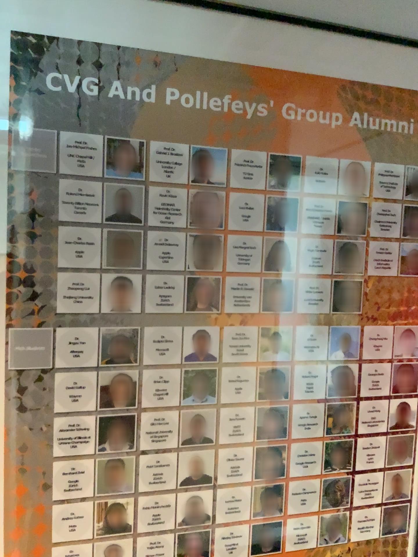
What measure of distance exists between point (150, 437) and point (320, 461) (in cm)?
36

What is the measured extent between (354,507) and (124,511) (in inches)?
19.3

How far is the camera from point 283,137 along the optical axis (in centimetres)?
90

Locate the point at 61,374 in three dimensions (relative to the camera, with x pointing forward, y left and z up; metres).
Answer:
(0.82, 0.26, -0.18)

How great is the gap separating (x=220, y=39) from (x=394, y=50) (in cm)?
37

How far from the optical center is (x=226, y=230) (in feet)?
2.89

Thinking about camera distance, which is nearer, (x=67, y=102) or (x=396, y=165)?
(x=67, y=102)

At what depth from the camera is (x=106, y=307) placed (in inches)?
32.8

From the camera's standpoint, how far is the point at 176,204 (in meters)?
0.85

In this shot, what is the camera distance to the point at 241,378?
91cm

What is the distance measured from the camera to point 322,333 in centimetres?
95

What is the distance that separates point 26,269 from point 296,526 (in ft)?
2.43

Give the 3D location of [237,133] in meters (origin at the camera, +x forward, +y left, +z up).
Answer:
(0.88, -0.05, 0.26)

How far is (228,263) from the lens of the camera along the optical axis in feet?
2.91

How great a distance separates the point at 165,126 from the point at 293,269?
0.37 m

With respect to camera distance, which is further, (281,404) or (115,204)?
(281,404)

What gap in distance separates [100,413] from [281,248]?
0.46 meters

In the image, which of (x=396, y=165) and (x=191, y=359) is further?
(x=396, y=165)

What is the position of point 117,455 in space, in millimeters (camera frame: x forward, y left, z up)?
(855, 166, -334)

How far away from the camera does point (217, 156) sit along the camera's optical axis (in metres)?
0.87

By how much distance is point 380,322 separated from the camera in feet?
3.23
